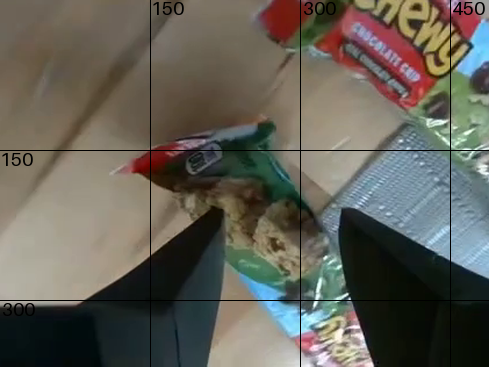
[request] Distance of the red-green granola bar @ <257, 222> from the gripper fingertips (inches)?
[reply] 0.3 inches
